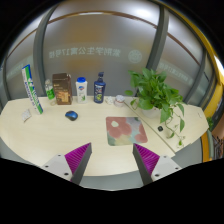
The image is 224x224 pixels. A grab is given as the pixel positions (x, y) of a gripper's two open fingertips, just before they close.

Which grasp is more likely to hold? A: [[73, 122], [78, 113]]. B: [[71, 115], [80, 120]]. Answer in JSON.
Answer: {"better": "A", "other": "finger_hits_object"}

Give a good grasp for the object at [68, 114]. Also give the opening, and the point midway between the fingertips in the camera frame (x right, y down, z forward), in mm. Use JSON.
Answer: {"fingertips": [[71, 121], [78, 115]], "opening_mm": 69, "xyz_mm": [-237, 42, 527]}

